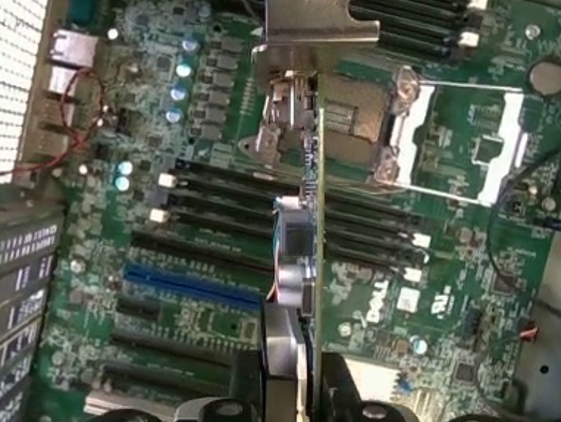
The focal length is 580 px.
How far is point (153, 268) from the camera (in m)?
0.34
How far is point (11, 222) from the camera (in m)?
0.27
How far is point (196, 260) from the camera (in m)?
0.34
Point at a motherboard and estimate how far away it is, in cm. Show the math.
Pixel: (175, 181)
Opposite edges: (54, 170), (548, 254)
Apparent span = sqrt((548 - 54)^2 + (254 - 170)^2) = 501 px
Real span ≈ 29.1 cm
Distance from the camera = focal length * real span / apparent span = 580 * 29.1 / 501 = 33.7 cm
